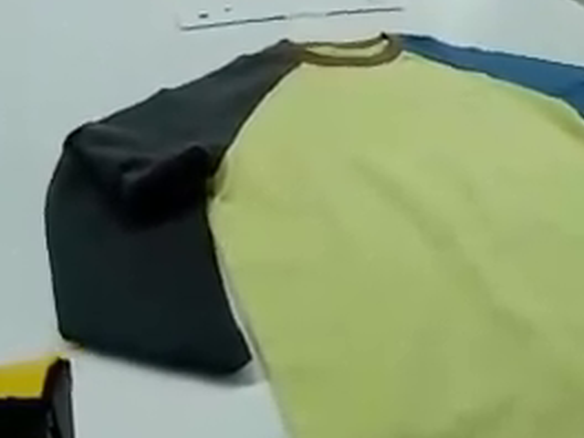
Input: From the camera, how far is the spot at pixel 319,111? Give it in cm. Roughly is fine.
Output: 37
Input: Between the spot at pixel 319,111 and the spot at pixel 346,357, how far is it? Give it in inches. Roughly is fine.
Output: 8
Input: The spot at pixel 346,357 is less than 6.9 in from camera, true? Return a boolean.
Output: False
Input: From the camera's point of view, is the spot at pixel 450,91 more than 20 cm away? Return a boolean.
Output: True
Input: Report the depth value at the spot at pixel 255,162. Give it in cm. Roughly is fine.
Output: 32
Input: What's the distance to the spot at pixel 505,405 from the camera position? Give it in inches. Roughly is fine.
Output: 8
